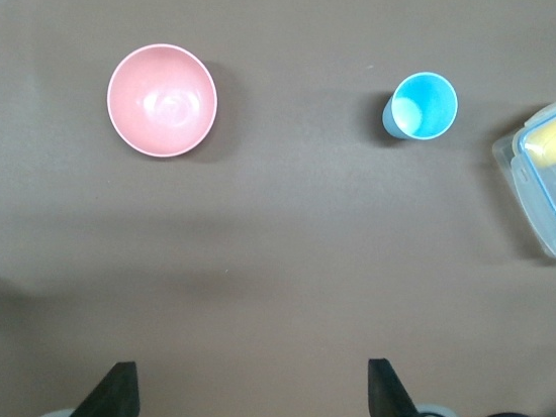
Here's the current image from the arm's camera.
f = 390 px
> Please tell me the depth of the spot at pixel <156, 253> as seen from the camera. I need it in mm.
~544 mm
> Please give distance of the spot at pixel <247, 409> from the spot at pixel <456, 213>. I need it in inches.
~16.2 in
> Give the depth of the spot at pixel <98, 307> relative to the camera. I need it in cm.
~54.9 cm
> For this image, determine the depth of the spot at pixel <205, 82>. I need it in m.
~0.491 m
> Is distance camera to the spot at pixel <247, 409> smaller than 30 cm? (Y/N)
N
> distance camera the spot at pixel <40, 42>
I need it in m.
~0.528 m
